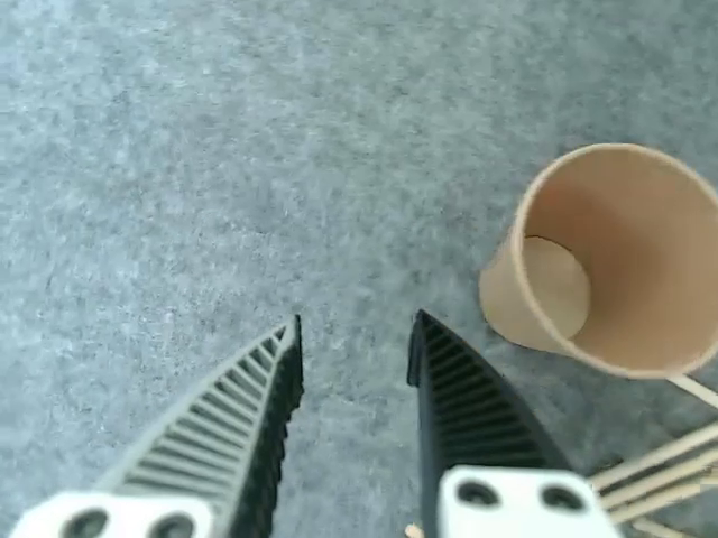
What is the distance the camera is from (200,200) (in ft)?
0.779

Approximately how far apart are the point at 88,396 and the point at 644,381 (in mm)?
263

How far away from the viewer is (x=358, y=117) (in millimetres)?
237

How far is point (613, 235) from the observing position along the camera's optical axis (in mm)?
199

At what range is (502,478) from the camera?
2.97 inches

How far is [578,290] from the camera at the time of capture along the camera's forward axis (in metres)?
0.238

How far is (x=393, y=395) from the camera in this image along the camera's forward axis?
9.43 inches

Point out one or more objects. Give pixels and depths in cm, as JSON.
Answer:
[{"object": "cup", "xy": [606, 280], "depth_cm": 21.9}]

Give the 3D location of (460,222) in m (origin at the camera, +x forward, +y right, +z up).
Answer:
(0.238, 0.048, 0.024)

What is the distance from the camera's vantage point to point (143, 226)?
238 millimetres

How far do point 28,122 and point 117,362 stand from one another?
12.0 centimetres

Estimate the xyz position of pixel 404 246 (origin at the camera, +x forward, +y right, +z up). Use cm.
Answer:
(23.8, 2.2, 1.3)

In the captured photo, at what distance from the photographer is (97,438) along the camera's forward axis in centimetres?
24.0

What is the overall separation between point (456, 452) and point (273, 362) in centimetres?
4.3

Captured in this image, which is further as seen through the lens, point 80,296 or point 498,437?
point 80,296

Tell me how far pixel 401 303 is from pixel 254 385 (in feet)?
0.472

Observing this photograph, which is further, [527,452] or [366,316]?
[366,316]
